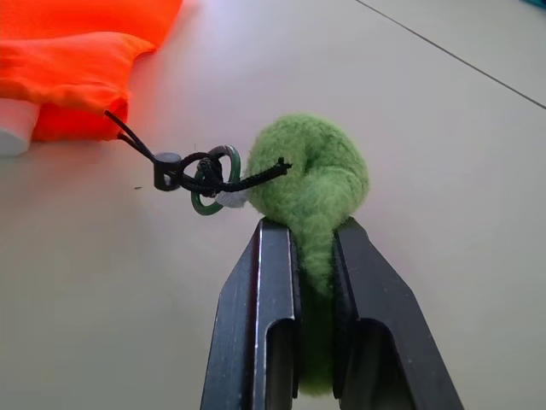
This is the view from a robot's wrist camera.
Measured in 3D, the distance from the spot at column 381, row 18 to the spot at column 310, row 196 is 238mm.
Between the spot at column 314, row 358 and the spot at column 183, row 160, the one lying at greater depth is the spot at column 183, row 160.
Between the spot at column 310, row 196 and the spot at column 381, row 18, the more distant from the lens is the spot at column 381, row 18.
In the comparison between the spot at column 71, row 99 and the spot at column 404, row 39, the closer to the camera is the spot at column 71, row 99.
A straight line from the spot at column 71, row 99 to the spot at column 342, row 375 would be 155mm long.
